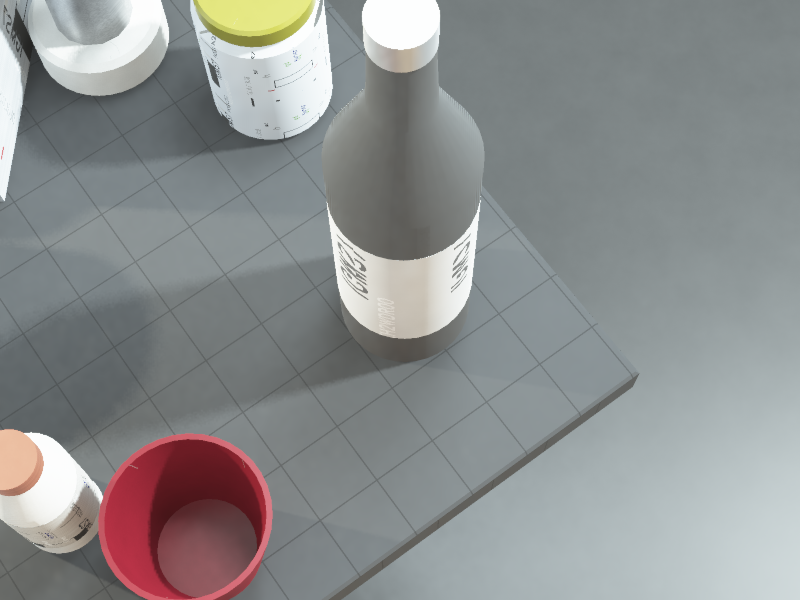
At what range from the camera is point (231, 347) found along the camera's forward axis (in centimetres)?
79.2

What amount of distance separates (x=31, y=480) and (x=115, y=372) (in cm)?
14.3

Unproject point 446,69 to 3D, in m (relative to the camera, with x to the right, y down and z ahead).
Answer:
(0.063, -0.310, 1.818)

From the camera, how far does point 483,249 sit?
813 millimetres

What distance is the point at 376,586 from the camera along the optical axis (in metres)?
1.565

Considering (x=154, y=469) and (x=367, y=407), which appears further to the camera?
(x=367, y=407)

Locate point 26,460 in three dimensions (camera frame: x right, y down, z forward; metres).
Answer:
(-0.180, 0.077, 0.650)

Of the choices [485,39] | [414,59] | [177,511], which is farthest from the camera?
[485,39]

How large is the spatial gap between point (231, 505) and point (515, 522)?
881mm

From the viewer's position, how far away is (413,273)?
2.178 ft

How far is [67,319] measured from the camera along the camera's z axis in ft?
2.622

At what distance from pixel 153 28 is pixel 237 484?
0.972 ft

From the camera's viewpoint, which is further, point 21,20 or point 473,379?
point 21,20

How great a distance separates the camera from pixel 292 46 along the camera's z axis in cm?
75.0

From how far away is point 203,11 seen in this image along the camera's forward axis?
0.736 m

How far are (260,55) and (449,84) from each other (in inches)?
42.61

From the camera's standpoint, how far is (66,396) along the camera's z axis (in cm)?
78.2
